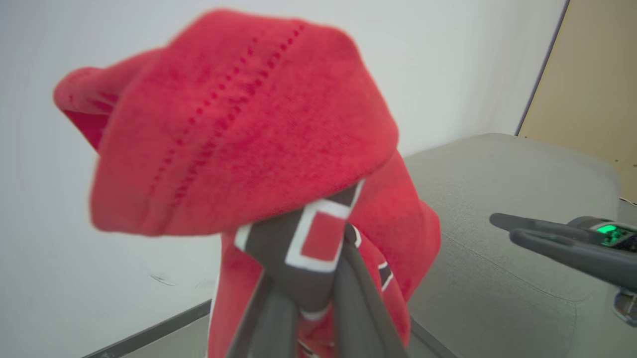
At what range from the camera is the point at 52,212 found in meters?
0.345

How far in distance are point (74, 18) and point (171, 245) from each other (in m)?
0.397

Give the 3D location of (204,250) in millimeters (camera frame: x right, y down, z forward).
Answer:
(-249, 180, 536)

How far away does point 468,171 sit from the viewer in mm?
629

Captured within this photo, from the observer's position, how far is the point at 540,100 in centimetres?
140.4

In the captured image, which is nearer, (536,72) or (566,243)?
(566,243)

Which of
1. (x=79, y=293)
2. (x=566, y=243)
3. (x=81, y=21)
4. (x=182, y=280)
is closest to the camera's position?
(x=566, y=243)

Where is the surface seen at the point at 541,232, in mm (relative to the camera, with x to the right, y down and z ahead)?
(178, 50, 186)

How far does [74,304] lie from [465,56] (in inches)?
48.27

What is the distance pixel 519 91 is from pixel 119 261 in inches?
69.62

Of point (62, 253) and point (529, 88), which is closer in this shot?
point (62, 253)

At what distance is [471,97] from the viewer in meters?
0.969

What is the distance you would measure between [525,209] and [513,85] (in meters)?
1.032

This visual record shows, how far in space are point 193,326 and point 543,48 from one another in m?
1.939

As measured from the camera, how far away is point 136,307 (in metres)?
0.490

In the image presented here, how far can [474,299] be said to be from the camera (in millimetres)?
406

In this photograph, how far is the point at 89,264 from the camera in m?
0.404

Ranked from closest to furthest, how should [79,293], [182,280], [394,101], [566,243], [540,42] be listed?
[566,243] < [79,293] < [182,280] < [394,101] < [540,42]

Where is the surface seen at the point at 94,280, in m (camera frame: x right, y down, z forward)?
(-0.401, 0.200, 0.419)

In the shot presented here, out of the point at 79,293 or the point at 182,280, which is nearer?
the point at 79,293

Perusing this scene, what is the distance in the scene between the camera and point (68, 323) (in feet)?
1.367

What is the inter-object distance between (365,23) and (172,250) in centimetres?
64.8

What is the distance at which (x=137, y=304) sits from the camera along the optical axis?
48.8cm
